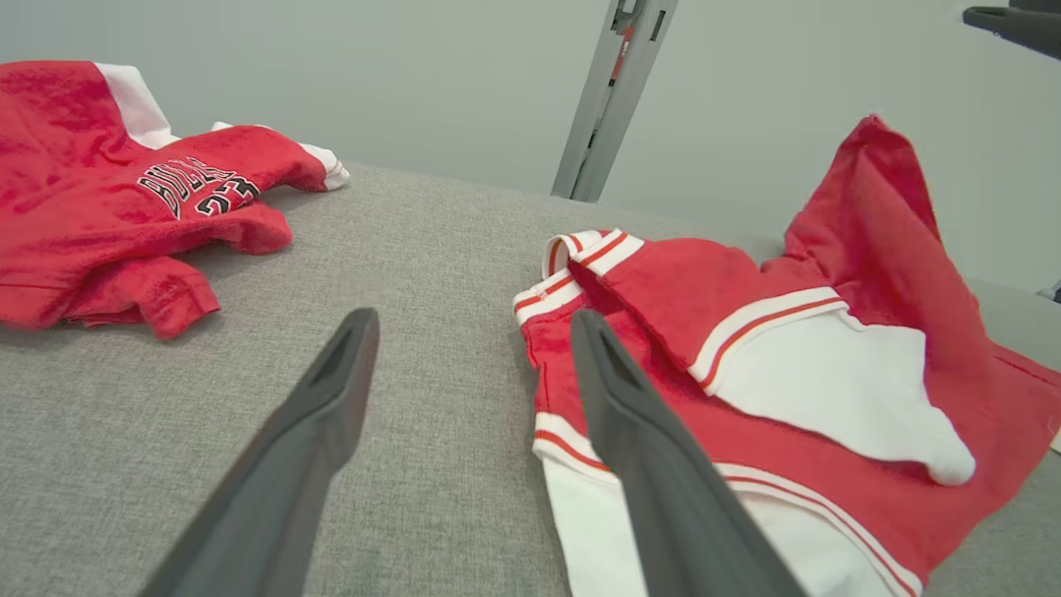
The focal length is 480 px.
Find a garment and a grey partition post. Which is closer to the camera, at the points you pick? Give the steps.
Garment: pixel (8, 251), depth ≈ 18.8 cm
Grey partition post: pixel (641, 2), depth ≈ 57.2 cm
Compare the depths: 18.8 < 57.2
Closer to the camera: garment
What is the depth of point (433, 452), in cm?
18.8
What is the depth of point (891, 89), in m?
0.629
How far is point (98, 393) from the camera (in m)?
0.182
